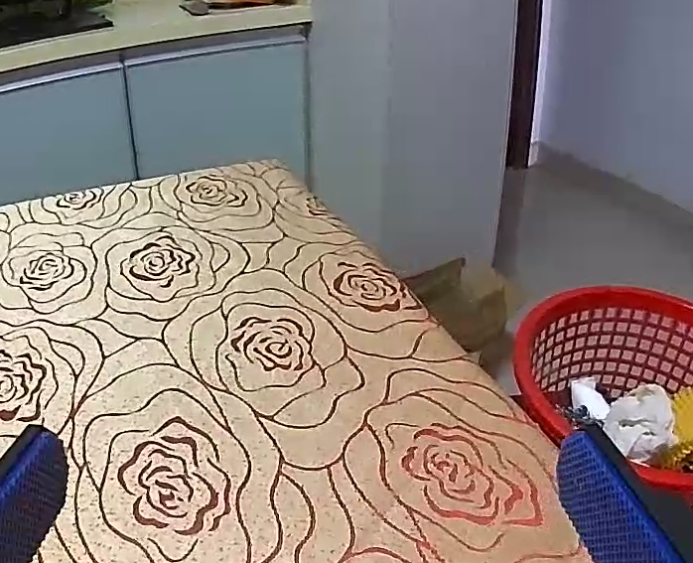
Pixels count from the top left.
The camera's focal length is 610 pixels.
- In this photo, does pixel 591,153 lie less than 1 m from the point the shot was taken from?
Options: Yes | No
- No
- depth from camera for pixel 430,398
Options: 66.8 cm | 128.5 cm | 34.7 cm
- 34.7 cm
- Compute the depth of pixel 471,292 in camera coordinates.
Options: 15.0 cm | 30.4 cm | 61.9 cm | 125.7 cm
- 125.7 cm
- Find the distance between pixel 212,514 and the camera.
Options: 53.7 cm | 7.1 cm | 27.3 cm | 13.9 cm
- 27.3 cm
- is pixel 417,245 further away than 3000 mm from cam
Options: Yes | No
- No
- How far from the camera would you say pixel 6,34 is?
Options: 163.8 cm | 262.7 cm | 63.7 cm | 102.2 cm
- 102.2 cm
